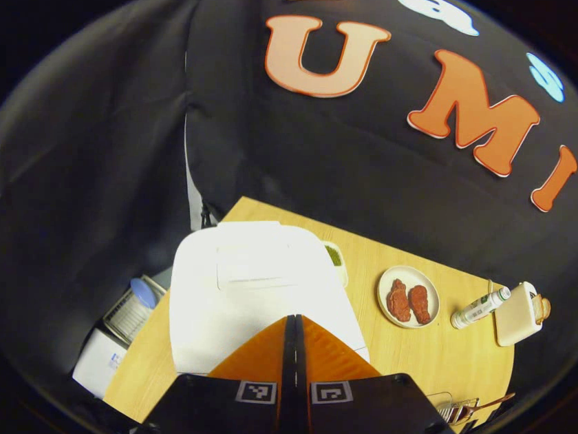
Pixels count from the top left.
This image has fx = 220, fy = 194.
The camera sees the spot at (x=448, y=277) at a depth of 22.2 in.
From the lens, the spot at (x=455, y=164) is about 17.2 in away.
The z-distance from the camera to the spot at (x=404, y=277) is 20.7 in.
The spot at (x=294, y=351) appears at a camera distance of 3.6 in.
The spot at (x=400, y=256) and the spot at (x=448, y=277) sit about 8.0 in from each other.
